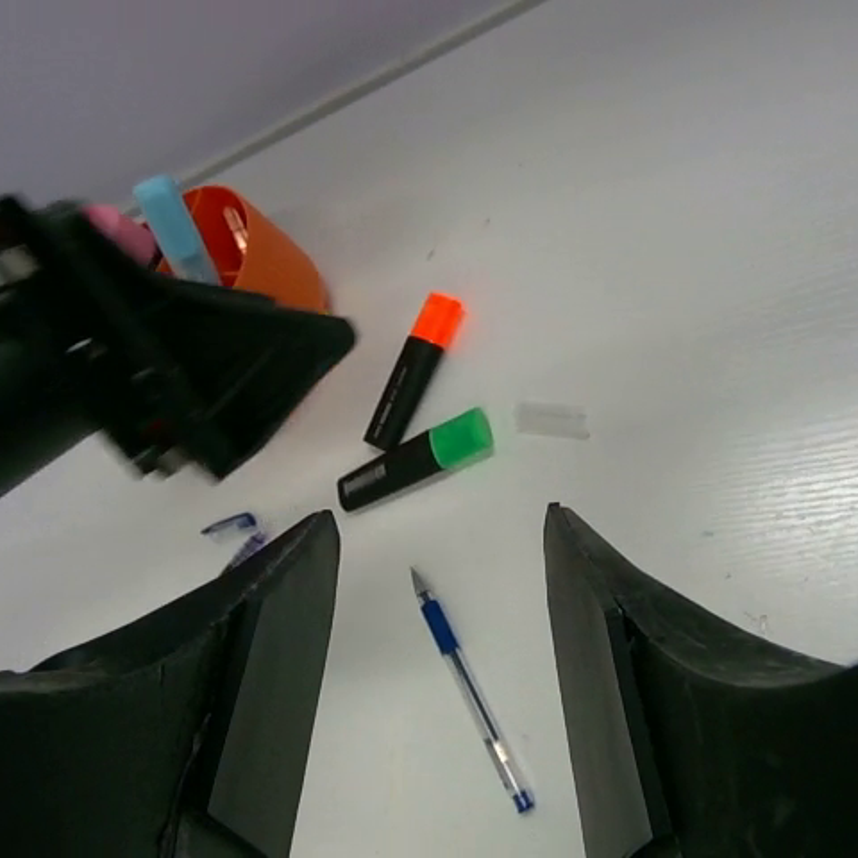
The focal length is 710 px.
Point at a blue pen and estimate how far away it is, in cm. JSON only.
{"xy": [431, 608], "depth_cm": 38.1}
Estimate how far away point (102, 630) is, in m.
0.516
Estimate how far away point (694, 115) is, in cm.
42.2
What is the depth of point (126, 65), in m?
0.604
